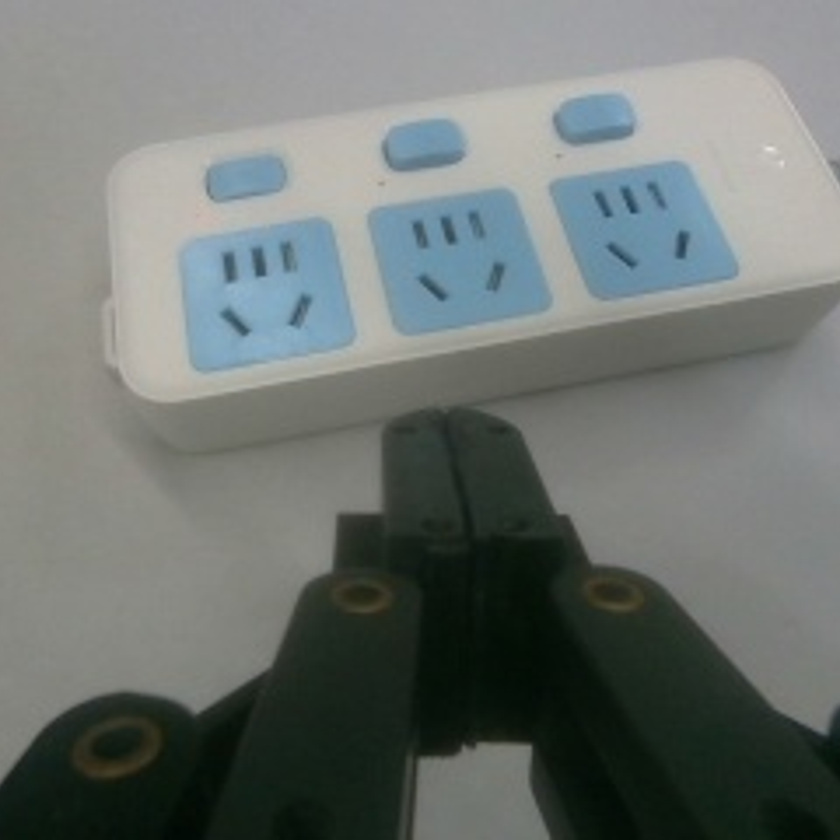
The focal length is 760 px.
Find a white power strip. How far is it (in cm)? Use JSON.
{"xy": [467, 250], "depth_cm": 16.6}
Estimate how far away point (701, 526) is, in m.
0.170
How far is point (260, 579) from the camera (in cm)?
16.5
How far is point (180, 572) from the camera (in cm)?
16.6
